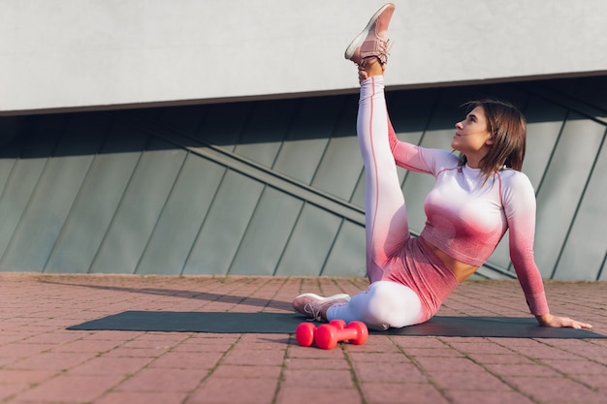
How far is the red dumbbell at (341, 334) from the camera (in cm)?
308.7
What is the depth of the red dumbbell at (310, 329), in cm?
311.1
